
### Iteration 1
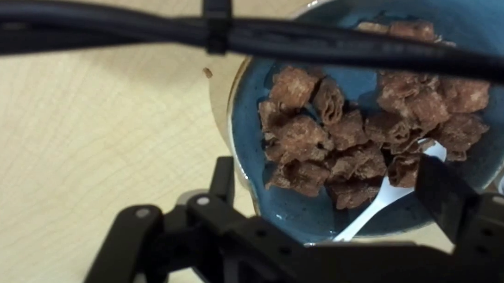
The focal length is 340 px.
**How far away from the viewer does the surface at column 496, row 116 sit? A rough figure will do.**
0.22 m

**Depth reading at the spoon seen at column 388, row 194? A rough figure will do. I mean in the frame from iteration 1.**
0.26 m

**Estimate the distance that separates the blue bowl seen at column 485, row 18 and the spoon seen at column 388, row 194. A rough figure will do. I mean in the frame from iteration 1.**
0.13 m


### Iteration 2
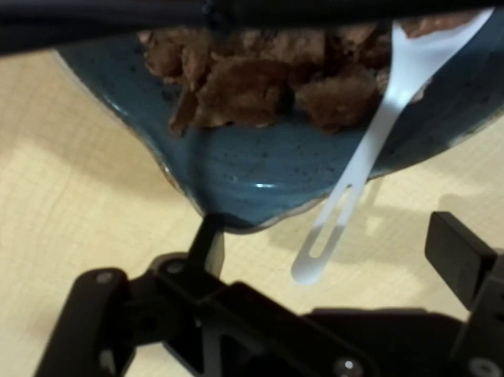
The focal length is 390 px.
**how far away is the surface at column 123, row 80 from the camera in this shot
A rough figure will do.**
0.14 m

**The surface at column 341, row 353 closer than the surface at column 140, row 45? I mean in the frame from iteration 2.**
yes

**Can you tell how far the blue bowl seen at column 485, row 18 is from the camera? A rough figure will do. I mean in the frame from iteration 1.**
0.18 m

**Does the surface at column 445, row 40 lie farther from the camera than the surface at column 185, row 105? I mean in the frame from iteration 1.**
no

